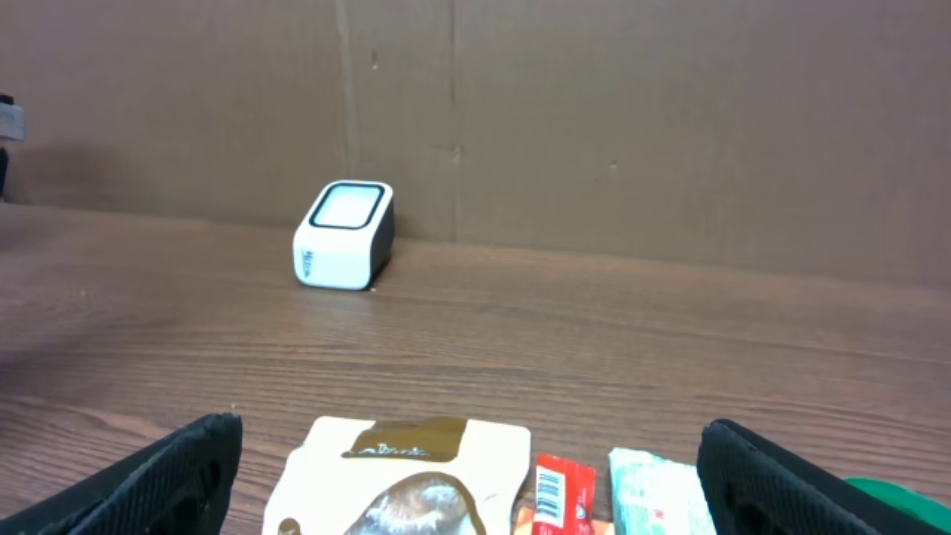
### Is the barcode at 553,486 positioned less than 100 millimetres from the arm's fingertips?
no

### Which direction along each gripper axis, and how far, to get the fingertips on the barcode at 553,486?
43 millimetres to the right, then 142 millimetres down, then 112 millimetres forward

